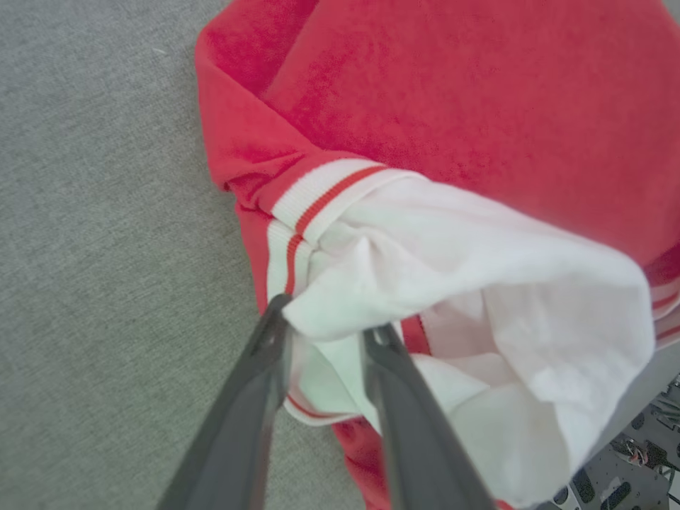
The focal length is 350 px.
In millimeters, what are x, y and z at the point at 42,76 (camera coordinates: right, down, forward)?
(-116, -70, 126)

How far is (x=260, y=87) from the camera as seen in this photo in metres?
0.131

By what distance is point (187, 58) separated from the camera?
13.5 centimetres

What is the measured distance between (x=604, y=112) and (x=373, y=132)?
10.6cm

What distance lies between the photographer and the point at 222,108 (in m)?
0.117

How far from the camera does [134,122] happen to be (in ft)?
0.428

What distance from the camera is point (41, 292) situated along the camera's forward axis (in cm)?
12.3

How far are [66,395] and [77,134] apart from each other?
0.098 m

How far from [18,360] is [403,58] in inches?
7.33

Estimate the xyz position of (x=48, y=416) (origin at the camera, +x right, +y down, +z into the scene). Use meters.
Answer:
(-0.107, 0.060, 0.123)

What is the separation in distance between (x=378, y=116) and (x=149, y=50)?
96 mm

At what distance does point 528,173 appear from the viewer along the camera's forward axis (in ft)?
0.489

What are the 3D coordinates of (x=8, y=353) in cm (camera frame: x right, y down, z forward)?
(-12.1, 3.6, 12.0)

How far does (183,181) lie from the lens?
13.3cm

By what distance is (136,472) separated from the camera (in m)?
0.130

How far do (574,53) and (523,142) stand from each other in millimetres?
48

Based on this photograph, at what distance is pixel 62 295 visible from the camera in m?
0.124

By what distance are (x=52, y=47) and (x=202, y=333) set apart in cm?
12.8
